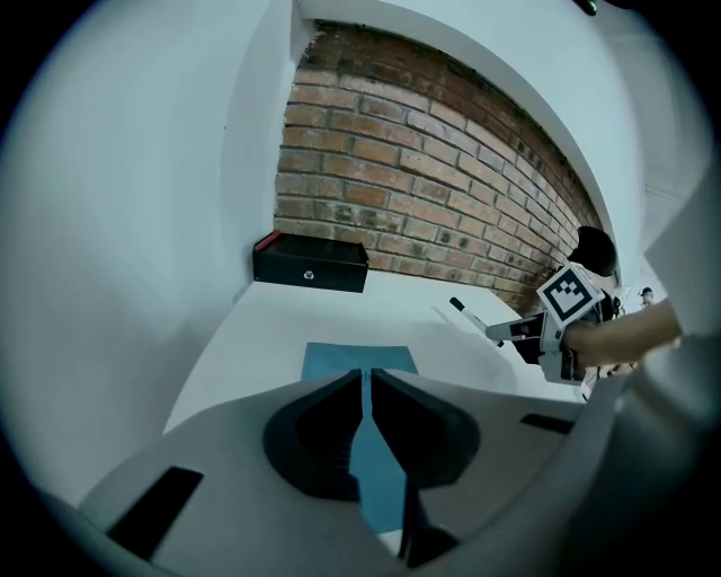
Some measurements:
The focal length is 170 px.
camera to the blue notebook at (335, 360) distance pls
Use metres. 0.209 metres
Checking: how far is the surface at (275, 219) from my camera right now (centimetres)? 40.5 centimetres
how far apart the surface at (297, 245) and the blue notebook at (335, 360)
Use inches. 11.1 inches
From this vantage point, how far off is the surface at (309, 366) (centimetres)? 19.3 centimetres
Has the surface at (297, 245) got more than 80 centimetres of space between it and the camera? nope
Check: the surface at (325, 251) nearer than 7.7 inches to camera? nope
